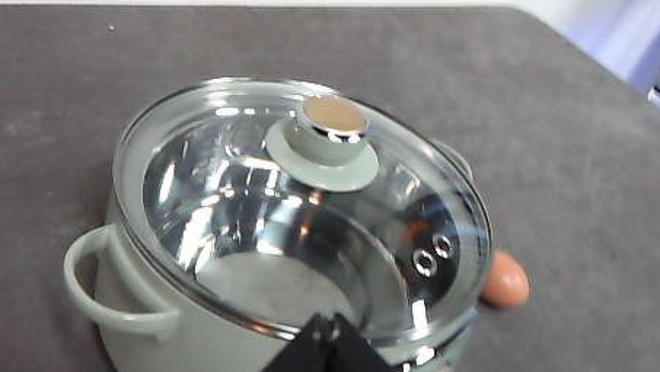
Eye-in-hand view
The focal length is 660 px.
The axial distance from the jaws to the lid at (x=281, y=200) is 36.6 cm.
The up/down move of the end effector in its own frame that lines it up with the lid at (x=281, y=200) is 10.7 cm down.
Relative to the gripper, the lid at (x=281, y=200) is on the left.
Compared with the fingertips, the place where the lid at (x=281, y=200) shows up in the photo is higher.
